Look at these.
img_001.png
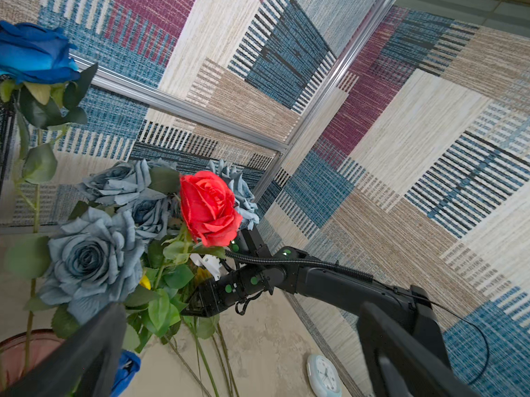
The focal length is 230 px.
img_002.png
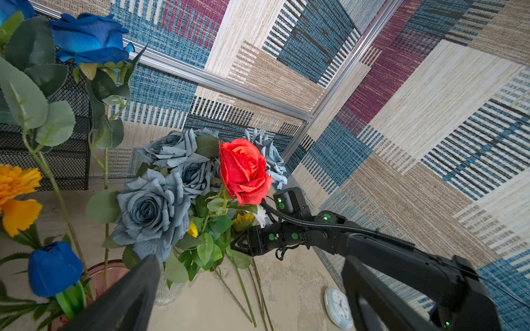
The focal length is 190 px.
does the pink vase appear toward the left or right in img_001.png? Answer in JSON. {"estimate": "left"}
